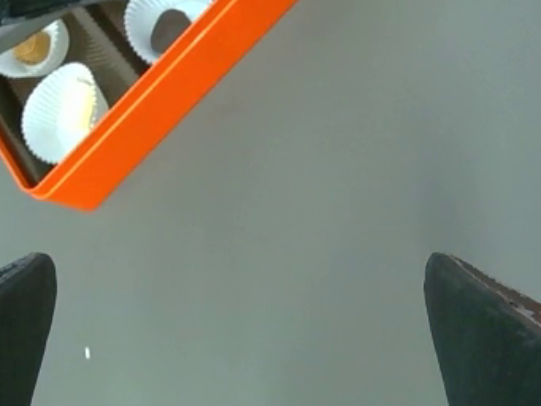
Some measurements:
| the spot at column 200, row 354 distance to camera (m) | 0.405 |
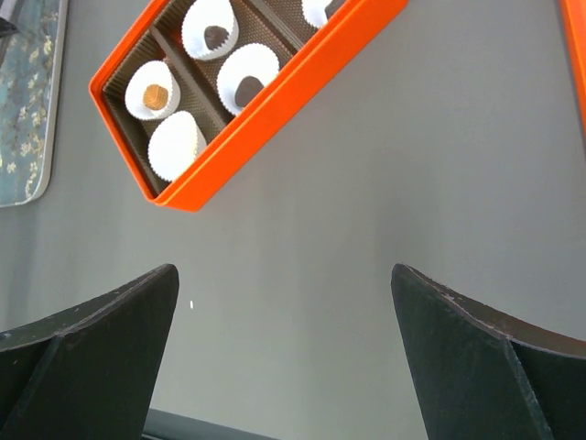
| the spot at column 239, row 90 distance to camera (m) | 0.372 |
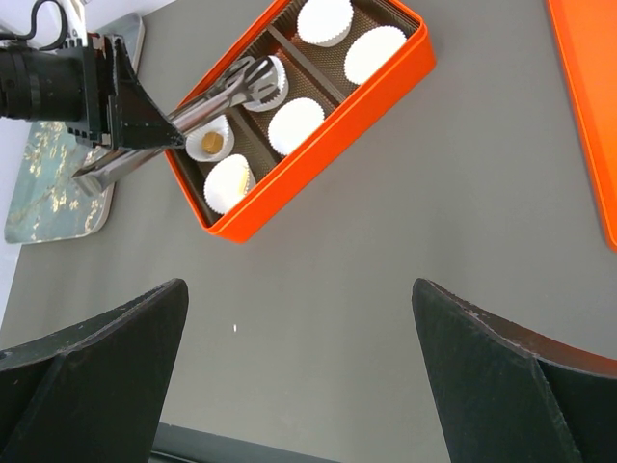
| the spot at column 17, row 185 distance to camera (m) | 0.787 |
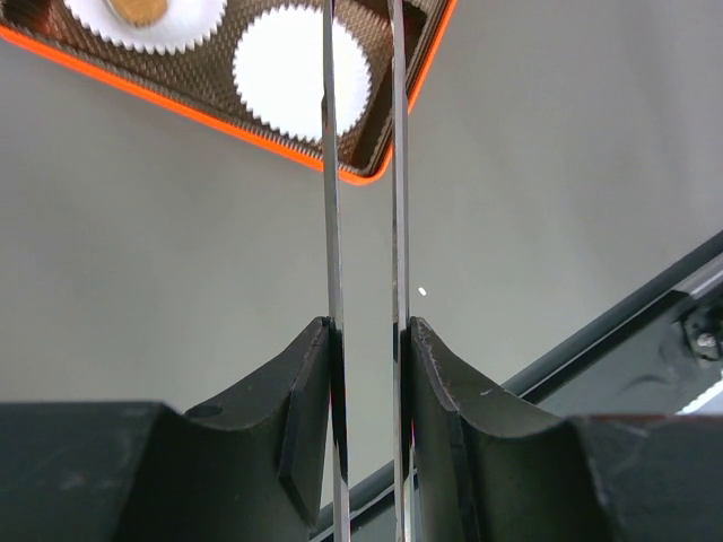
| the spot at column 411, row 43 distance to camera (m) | 0.249 |
